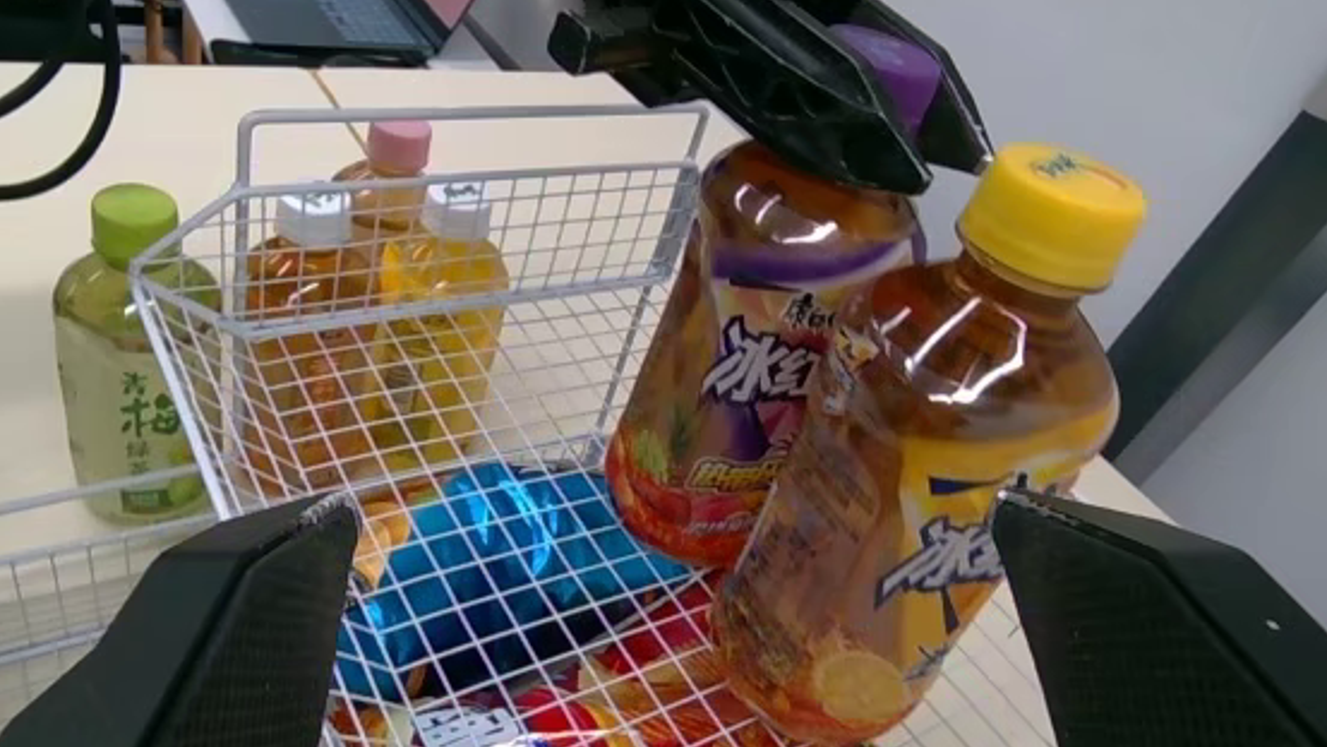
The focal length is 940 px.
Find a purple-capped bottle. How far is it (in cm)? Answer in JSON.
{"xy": [783, 243], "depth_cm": 22.2}
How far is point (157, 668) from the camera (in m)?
0.06
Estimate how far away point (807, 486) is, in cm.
22.7
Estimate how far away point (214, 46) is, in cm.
105.9
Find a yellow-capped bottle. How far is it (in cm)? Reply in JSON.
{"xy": [965, 375], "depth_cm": 18.6}
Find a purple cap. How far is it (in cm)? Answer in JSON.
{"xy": [910, 75], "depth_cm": 21.4}
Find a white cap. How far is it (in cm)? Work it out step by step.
Location: (457, 207)
Endpoints: (423, 211), (490, 211)
Apparent size = 490 − 423 = 67 px
Real size ≈ 2.8 cm
Depth = focal length × real size / apparent size = 940 × 2.8 / 67 = 39.3 cm
